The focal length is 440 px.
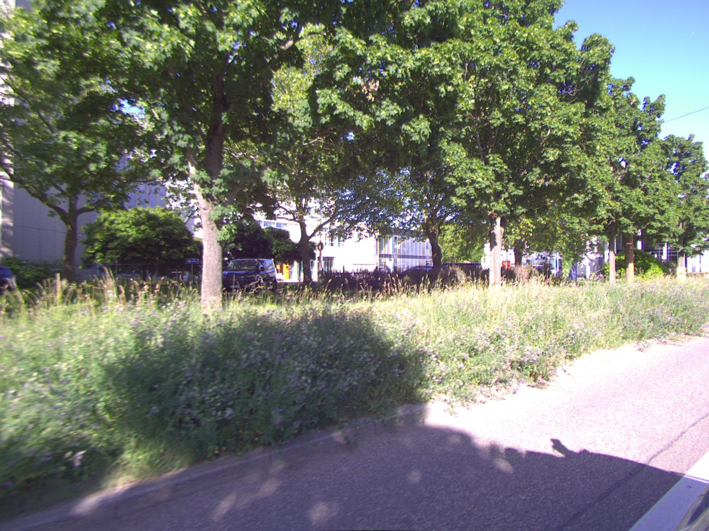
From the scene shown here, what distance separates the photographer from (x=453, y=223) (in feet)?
129

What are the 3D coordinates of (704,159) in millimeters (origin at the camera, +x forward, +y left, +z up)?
(31975, -26538, 7701)

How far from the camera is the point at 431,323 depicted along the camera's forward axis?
20.3 feet

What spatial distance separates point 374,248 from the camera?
6594 centimetres

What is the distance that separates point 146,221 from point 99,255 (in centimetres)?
358

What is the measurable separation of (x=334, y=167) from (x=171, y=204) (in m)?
11.4

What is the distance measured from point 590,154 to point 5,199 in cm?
3143

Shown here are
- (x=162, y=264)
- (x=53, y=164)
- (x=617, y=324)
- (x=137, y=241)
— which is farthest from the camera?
(x=162, y=264)

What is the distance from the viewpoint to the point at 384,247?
68107 millimetres

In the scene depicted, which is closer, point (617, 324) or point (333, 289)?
point (617, 324)

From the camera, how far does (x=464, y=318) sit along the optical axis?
6.84 meters

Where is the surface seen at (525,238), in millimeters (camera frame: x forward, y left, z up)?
(39344, -15649, 2331)

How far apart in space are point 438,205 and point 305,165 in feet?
68.3

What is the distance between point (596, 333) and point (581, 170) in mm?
11029

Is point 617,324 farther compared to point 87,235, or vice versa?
point 87,235

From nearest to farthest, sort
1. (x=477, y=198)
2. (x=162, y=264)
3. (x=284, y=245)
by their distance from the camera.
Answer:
(x=477, y=198) < (x=162, y=264) < (x=284, y=245)

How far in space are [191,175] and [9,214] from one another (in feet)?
77.3

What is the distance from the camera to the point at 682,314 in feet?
25.5

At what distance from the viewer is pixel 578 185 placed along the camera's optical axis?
58.7 feet

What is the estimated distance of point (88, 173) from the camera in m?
11.4

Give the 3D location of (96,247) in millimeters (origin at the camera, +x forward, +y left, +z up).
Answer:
(29146, 16564, 1140)

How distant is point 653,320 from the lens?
8321 millimetres

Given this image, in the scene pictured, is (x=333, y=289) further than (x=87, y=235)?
No
